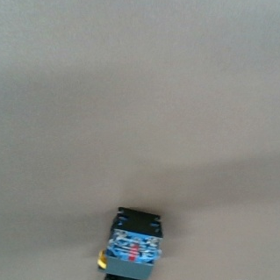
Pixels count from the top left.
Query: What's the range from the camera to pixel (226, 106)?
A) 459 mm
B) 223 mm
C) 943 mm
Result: B)
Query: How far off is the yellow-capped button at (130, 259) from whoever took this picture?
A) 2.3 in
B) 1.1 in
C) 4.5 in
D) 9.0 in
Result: D)
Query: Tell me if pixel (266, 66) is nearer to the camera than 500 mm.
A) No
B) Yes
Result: B)
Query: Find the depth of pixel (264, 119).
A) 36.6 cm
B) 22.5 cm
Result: B)
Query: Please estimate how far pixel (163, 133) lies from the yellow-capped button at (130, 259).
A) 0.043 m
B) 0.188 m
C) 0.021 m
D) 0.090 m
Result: D)
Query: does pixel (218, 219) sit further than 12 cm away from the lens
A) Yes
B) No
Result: A)
